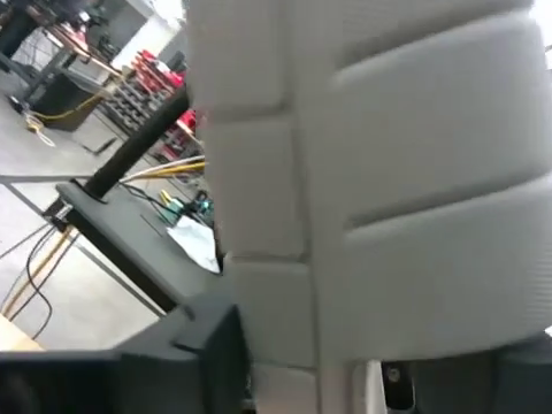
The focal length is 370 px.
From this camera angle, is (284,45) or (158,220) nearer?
(284,45)

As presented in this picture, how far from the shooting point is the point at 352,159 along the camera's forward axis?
0.216ft

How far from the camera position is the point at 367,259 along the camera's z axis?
0.222 ft

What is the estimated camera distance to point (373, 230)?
0.067 metres

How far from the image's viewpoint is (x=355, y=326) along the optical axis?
0.232 ft

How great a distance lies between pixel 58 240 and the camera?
980 millimetres

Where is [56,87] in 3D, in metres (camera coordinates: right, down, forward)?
(-2.202, -1.200, 3.822)

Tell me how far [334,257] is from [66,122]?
4.630 m

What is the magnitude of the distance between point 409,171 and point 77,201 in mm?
834

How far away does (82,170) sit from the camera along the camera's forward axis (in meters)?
3.636

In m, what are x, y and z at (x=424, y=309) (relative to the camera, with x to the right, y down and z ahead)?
(0.027, 0.018, 0.065)

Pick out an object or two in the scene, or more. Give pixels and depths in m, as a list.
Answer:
- strap (414, 173): 0.064 m

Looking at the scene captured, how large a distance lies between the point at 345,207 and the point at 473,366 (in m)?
0.035

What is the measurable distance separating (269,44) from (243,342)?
0.201 ft

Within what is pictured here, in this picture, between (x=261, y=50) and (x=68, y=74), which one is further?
(x=68, y=74)

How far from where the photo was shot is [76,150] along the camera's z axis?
3937mm

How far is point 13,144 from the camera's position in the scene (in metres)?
3.061

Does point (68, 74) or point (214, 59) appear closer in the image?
point (214, 59)
